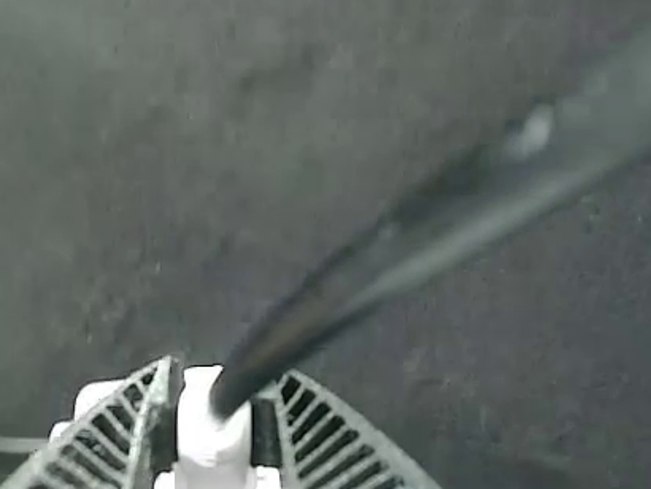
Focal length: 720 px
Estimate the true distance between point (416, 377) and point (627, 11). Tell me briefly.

12 cm

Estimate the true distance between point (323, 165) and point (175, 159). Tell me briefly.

4 cm

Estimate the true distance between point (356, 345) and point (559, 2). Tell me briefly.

11 cm

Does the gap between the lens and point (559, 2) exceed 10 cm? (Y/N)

Y

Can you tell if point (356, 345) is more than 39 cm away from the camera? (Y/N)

N

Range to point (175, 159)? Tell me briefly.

20 cm or so.

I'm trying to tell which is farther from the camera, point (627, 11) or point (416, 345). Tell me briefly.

Point (627, 11) is the more distant one.

